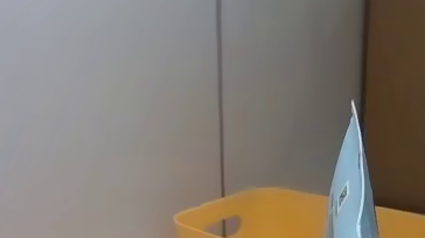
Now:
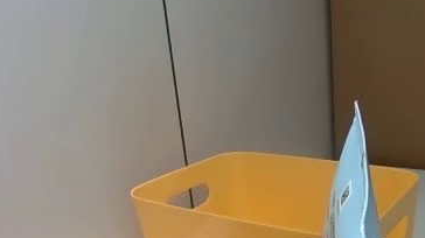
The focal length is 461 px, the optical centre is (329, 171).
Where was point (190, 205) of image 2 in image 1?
[223, 235]
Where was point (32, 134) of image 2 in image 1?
[94, 158]
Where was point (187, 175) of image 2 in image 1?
[222, 206]
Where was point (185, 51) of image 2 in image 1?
[233, 91]
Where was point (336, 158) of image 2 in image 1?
hidden
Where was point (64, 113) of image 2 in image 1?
[124, 141]
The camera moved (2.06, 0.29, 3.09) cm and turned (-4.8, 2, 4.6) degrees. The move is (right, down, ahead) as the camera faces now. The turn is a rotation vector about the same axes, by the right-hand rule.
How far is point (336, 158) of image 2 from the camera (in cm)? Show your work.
In image 1: hidden, so can't triangulate
Depth ≈ 107.6 cm
